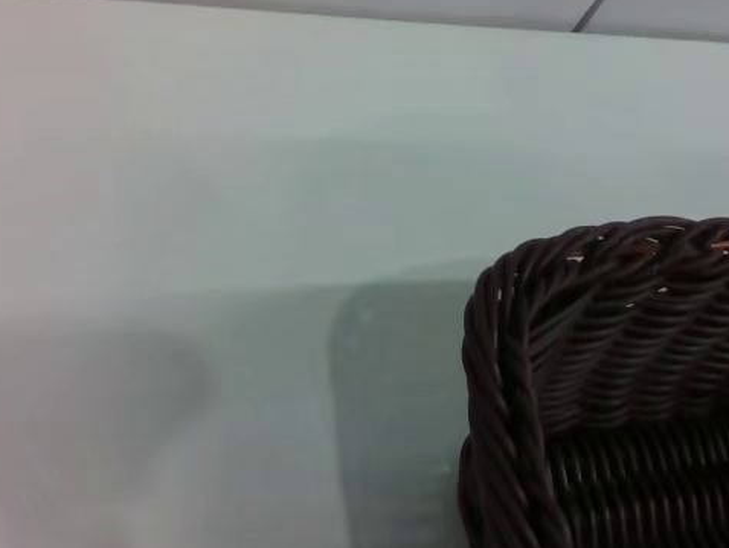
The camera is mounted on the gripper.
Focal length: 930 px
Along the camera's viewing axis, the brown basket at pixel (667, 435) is 329 millimeters out.
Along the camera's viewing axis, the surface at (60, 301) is 294 millimeters out.
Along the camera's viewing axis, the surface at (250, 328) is 311 millimeters out.
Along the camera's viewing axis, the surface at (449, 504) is 303 millimeters out.
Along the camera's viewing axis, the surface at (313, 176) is 350 millimeters out.
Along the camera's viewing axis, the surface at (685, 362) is 305 millimeters out.
